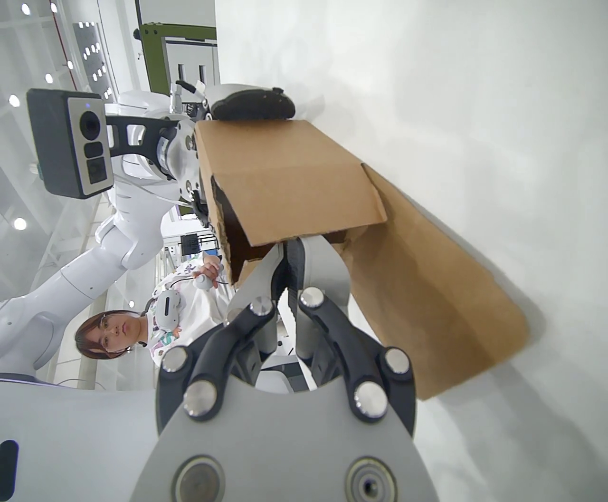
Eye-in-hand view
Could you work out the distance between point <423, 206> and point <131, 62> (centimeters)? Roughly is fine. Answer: Straight line: 667 cm.
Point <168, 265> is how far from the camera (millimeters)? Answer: The depth is 5000 mm.
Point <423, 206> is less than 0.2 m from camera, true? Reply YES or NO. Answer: YES
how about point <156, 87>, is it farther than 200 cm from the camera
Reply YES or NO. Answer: NO
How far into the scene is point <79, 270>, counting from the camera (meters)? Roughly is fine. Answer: Roughly 0.42 m from the viewpoint.
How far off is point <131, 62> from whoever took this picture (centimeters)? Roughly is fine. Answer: Maybe 440 cm.
